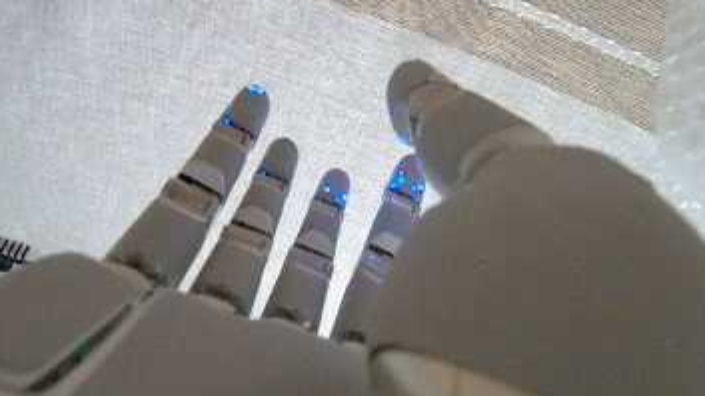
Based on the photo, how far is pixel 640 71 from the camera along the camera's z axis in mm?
458

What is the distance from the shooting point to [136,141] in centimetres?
55.7

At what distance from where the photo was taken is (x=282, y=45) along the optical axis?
473 millimetres

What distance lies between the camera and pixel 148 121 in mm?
539

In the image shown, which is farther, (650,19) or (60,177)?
(60,177)

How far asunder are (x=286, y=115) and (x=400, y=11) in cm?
16.3

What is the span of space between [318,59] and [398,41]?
0.085 m

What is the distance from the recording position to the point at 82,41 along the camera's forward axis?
1.606 feet

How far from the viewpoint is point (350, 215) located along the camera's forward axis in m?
0.587

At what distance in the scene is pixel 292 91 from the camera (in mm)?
501

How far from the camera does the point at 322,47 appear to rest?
0.471 metres

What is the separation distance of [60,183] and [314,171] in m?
0.375

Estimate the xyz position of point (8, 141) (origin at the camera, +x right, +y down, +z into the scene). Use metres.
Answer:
(-0.471, -0.072, 0.577)

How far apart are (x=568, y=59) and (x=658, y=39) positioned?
0.076m

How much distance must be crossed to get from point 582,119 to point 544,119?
1.47 inches

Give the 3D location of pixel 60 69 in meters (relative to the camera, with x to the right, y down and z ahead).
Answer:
(-0.350, -0.142, 0.512)

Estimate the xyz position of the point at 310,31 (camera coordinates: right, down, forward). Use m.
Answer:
(-0.045, -0.158, 0.462)

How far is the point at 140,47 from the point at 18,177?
0.997 feet

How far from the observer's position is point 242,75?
0.495m
